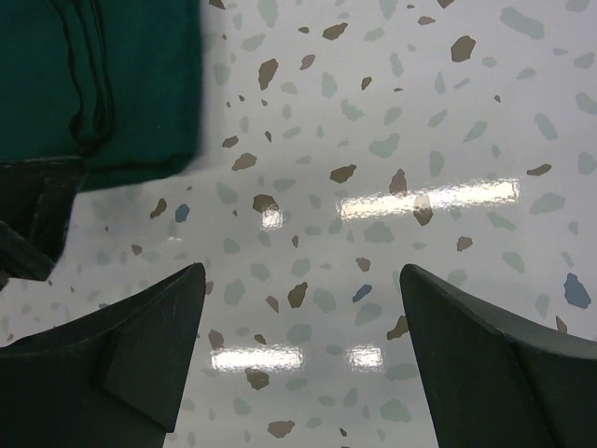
After a 30 centimetres push forward along its pointing axis, is the end effector still shy of the matte green cloth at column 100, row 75? Write 1 for yes and 0 for no.
0
Which way to the matte green cloth from the tool tip, left or right?
Left
